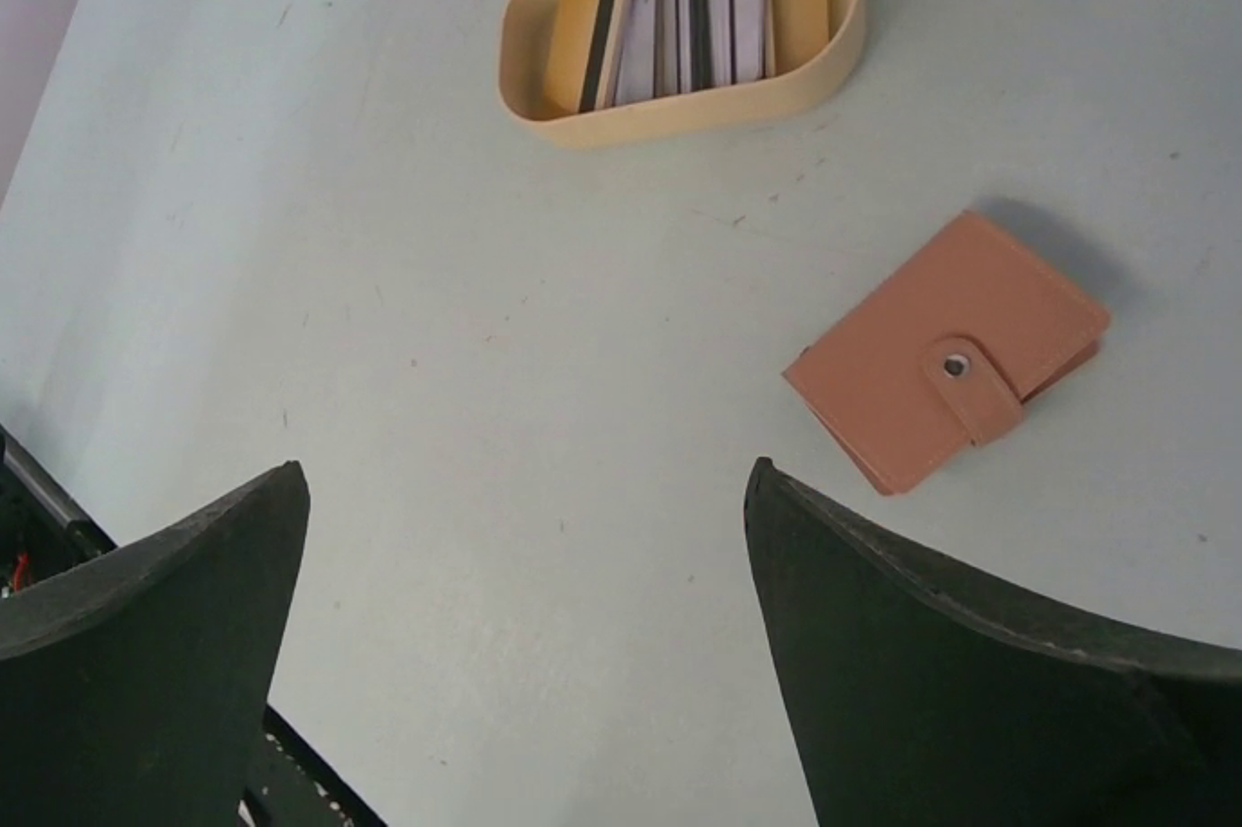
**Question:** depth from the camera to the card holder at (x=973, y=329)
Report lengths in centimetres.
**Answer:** Looks like 31.5 cm.

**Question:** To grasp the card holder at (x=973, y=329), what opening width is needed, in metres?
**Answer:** I'd put it at 0.107 m.

